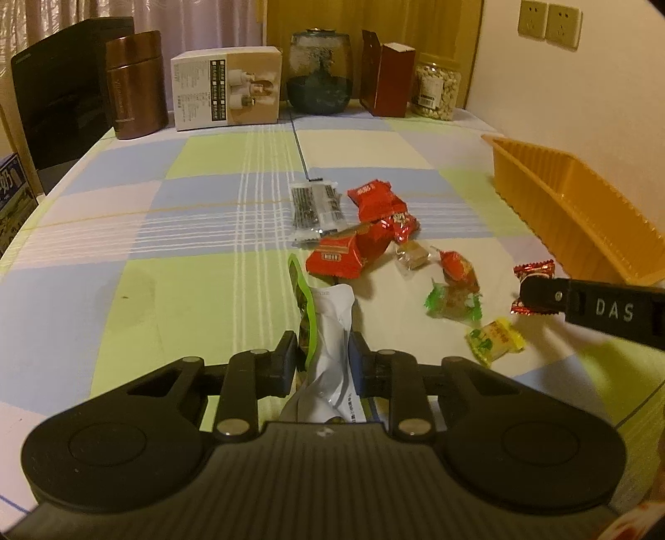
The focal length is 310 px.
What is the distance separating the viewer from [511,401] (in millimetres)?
62

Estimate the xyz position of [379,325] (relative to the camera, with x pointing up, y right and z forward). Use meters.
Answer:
(-0.042, 0.037, 0.205)

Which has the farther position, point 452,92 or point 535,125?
point 452,92

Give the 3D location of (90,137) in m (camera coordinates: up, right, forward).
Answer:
(0.340, -0.632, 0.613)

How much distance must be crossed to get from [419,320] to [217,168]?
0.299 m

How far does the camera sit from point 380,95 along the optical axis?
51.7cm

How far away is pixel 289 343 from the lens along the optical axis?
124mm

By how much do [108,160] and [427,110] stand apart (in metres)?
0.608

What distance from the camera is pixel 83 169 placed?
0.370m

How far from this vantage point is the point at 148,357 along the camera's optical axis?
0.567 feet

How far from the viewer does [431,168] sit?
39.1cm

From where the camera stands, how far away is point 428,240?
0.275 m

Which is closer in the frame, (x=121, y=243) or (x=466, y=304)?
(x=466, y=304)

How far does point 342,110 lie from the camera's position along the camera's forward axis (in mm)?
542

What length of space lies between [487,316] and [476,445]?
0.185 meters

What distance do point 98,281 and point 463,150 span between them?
0.532 m

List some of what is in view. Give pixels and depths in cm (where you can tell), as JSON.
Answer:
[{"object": "white-green packet", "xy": [328, 332]}, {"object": "checked tablecloth", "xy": [137, 233], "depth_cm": 26.4}]

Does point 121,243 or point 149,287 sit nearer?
point 149,287
